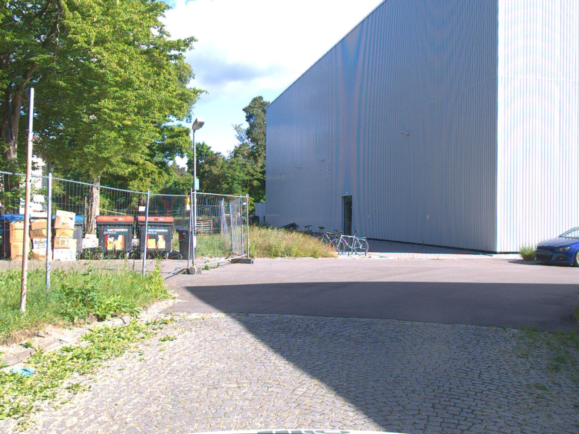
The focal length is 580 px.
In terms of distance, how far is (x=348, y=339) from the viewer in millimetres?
7267

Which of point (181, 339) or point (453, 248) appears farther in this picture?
point (453, 248)

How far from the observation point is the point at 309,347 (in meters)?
6.79

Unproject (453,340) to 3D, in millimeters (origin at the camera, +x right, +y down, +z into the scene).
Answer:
(2033, 1460, 7320)

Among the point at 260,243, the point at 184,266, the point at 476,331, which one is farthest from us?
the point at 260,243

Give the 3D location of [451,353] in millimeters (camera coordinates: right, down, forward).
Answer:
(1805, 1458, 6586)

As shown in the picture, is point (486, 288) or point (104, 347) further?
point (486, 288)

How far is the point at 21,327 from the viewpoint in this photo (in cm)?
675

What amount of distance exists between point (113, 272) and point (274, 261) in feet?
32.4

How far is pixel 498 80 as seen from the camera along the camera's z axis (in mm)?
24912

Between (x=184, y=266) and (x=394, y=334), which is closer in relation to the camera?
(x=394, y=334)

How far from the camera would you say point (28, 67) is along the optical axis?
58.8 ft

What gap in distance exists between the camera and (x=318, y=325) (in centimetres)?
808

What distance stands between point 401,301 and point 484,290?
304 cm

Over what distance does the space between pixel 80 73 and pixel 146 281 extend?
1177 cm

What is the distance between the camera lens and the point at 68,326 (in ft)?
24.9

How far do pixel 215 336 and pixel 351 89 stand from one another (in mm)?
37306

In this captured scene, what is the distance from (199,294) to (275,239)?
10.9m

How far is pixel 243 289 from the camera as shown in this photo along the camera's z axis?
12.0 metres

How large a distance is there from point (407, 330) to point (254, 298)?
11.7ft

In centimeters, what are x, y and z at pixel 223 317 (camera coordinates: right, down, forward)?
(-98, 142, 862)

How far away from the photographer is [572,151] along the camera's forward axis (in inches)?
1016

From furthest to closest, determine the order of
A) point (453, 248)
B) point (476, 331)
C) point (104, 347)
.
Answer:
1. point (453, 248)
2. point (476, 331)
3. point (104, 347)
